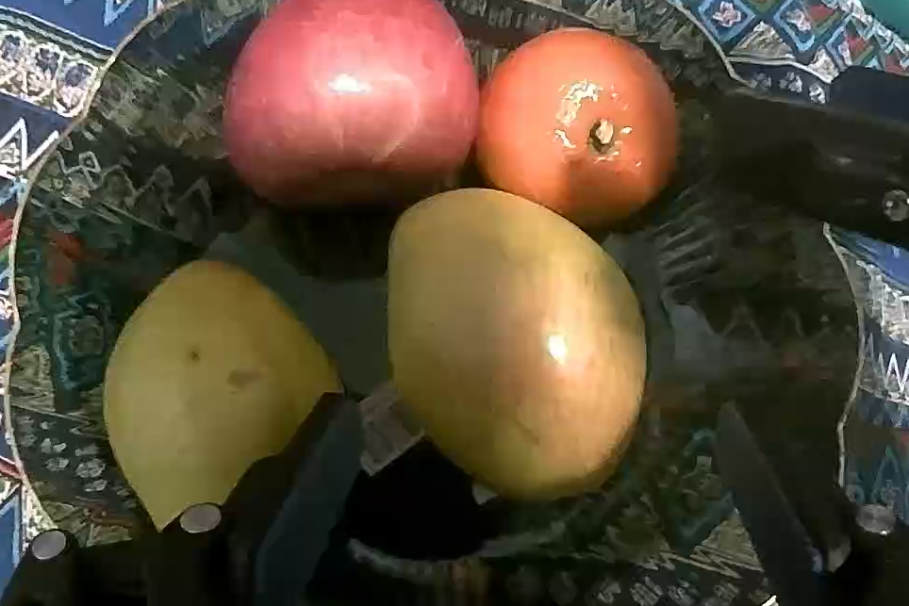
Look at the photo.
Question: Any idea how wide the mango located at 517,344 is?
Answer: 2.5 in or so.

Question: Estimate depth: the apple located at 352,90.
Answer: 5.1 in, roughly.

